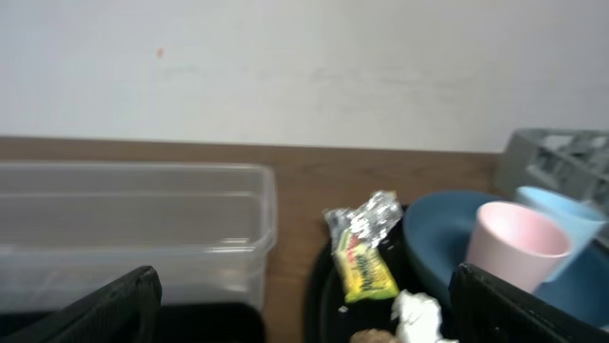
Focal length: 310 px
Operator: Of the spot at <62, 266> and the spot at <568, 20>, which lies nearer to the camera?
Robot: The spot at <62, 266>
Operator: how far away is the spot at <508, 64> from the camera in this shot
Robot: 584 millimeters
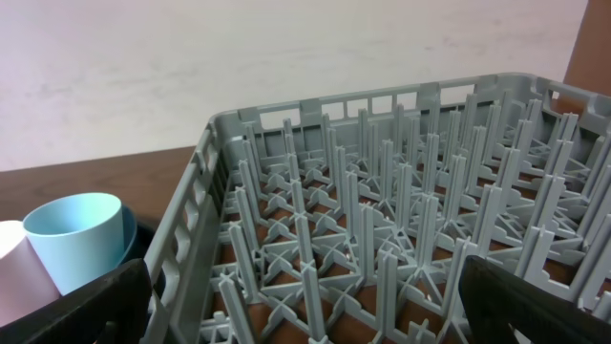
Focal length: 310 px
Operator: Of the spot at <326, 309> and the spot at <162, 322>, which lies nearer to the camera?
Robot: The spot at <162, 322>
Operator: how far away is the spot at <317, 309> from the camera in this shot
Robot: 222 millimeters
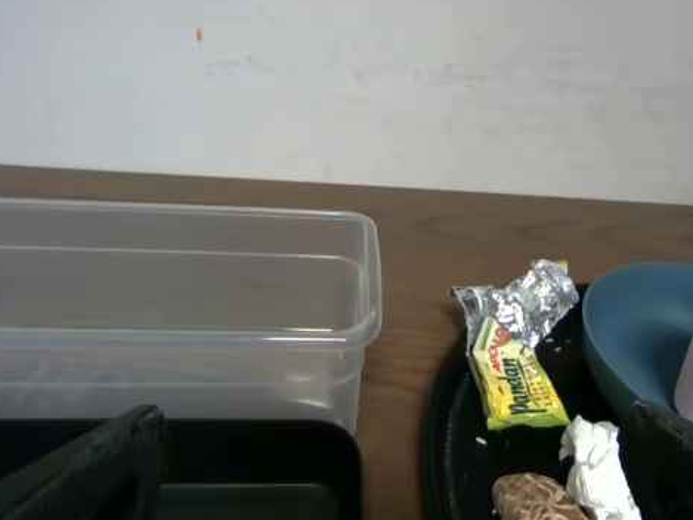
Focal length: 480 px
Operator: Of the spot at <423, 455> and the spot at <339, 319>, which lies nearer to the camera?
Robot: The spot at <423, 455>
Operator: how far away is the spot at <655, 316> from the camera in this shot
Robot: 362 millimeters
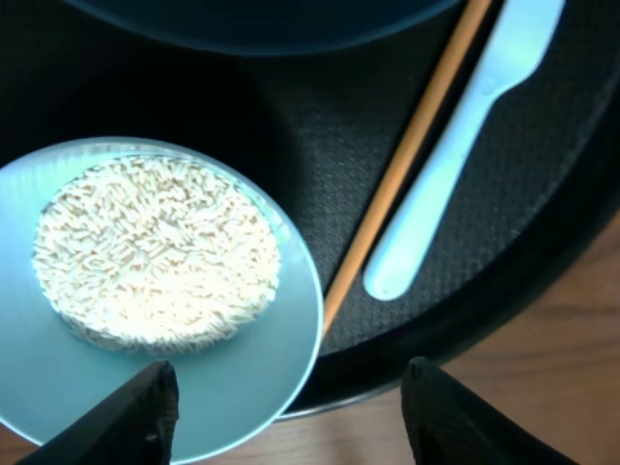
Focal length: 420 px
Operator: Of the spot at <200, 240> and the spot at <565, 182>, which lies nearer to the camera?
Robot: The spot at <200, 240>
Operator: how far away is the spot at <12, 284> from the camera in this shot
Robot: 146 millimeters
